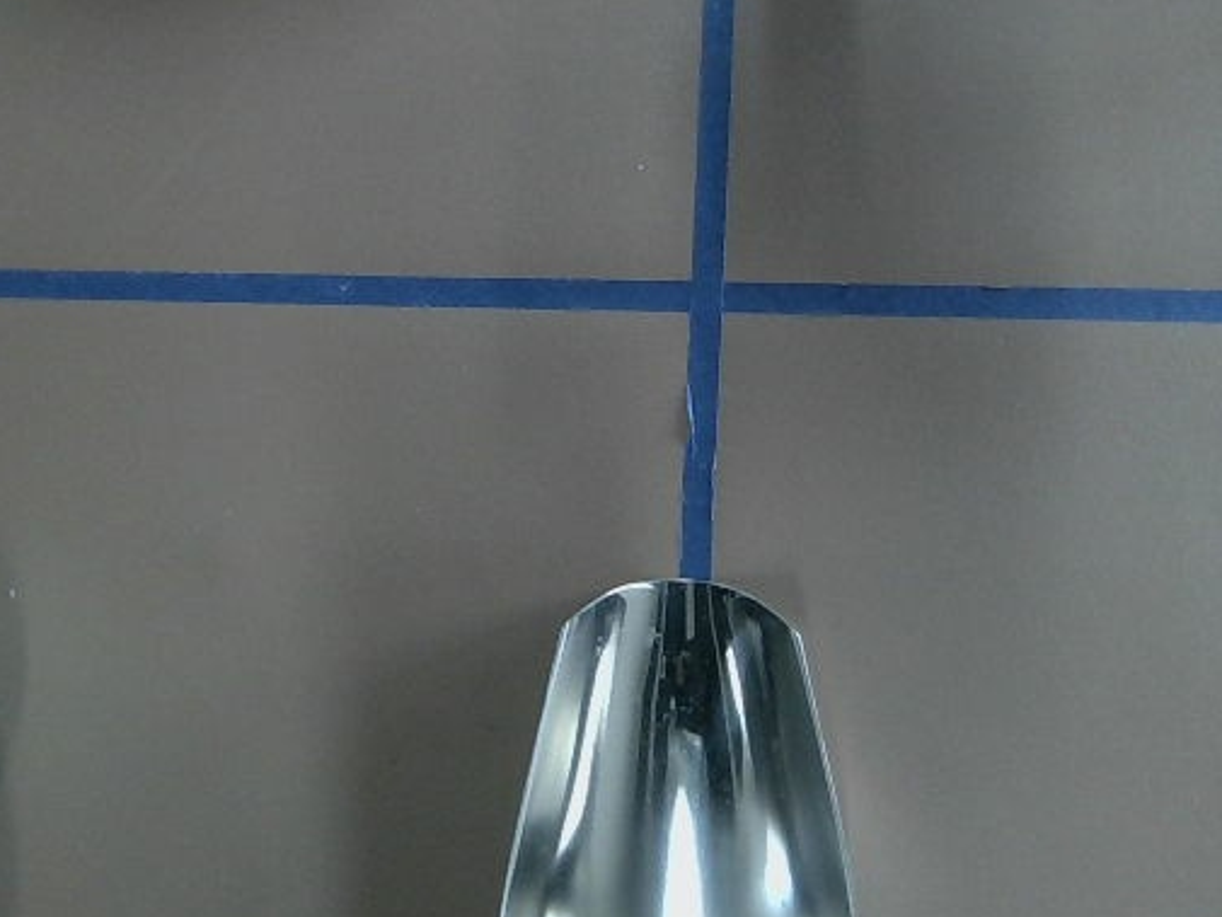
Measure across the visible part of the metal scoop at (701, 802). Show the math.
Real size ≈ 9.0 cm
Edges: (523, 802), (833, 802)
Apparent size = 833 − 523 = 310 px
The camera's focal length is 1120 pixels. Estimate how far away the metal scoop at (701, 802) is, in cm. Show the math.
Distance = focal length × real size / apparent size = 1120 × 9.0 / 310 = 32.5 cm
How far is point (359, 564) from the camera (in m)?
0.362
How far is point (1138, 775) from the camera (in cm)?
33.3
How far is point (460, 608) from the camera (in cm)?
35.8
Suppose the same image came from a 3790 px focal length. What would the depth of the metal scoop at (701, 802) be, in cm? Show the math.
Distance = focal length × real size / apparent size = 3790 × 9.0 / 310 = 110.0 cm
